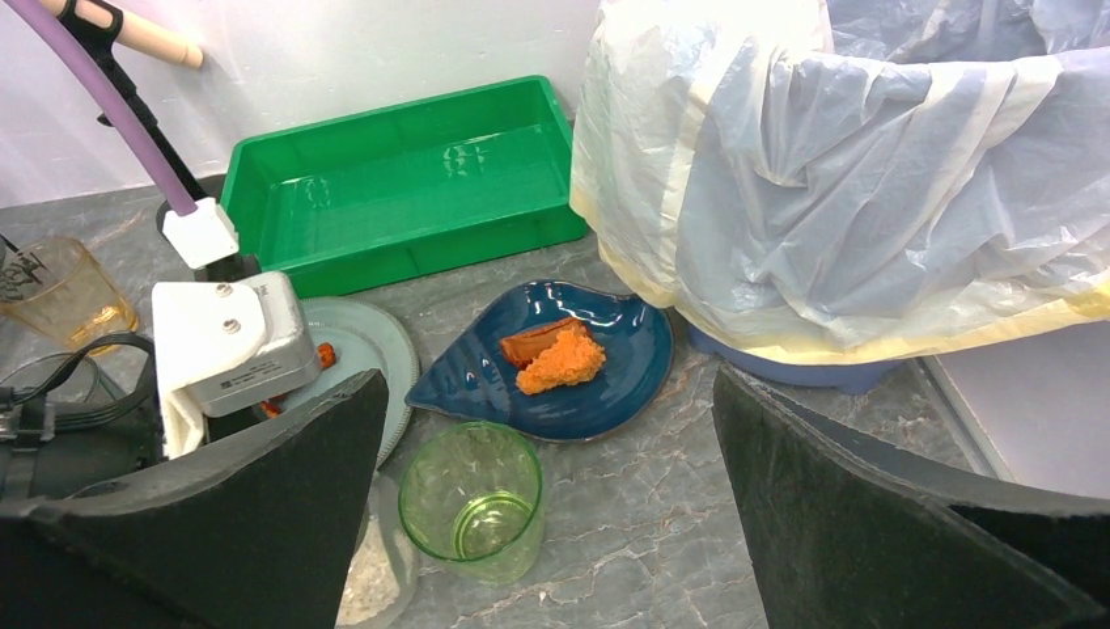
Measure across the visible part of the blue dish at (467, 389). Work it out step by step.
Physical size ≈ 17.1 cm
Edge pixels: (454, 340), (662, 382)
Apparent size = √((662 - 454)² + (382 - 340)²) = 212 px
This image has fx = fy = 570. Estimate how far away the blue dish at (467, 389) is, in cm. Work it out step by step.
Depth = focal length × physical size / apparent size = 570 × 17.1 / 212 = 46.0 cm
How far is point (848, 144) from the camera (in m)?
0.239
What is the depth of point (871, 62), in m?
0.216
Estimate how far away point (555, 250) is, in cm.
56.6
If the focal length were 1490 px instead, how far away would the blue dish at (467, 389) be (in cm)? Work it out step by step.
Depth = focal length × physical size / apparent size = 1490 × 17.1 / 212 = 120.2 cm
